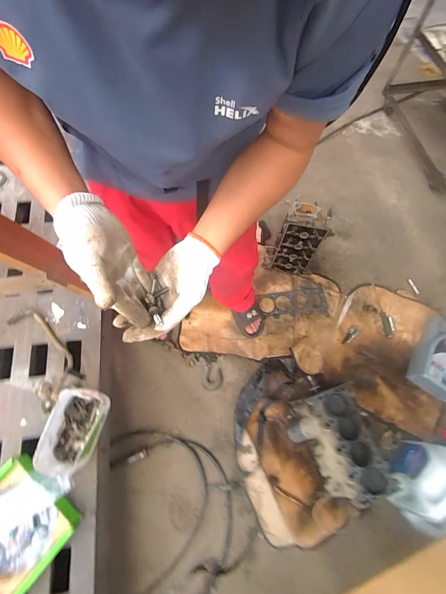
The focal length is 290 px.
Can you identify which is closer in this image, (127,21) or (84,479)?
(127,21)

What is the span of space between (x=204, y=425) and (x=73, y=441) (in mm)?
454

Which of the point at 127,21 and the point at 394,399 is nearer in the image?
the point at 127,21

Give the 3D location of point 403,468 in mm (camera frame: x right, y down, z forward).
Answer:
(589, 555, 961)

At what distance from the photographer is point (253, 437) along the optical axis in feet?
3.56

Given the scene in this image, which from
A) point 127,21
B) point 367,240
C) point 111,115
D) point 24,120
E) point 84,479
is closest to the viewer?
point 127,21

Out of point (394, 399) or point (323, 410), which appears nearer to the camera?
point (323, 410)

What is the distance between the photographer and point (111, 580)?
89.4cm

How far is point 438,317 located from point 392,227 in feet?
1.68

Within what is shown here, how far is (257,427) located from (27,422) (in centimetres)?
76.4

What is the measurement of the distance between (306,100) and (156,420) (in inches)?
44.52

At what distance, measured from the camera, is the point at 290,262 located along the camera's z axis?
1295 mm

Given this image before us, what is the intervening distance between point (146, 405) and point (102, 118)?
3.559 ft

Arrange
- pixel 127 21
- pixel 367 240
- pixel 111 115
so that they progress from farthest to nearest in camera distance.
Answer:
pixel 367 240 → pixel 111 115 → pixel 127 21

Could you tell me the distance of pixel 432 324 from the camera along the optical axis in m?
1.22

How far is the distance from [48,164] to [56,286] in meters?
0.50

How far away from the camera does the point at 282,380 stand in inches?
46.07

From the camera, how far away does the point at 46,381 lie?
0.91 metres

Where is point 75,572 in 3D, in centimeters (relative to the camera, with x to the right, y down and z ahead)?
(-39.0, 72.8, 79.7)

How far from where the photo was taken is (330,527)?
0.96 m

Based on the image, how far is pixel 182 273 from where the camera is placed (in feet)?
1.35

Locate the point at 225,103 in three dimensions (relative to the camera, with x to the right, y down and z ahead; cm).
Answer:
(0.2, -17.7, 25.3)

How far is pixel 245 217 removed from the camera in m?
0.42
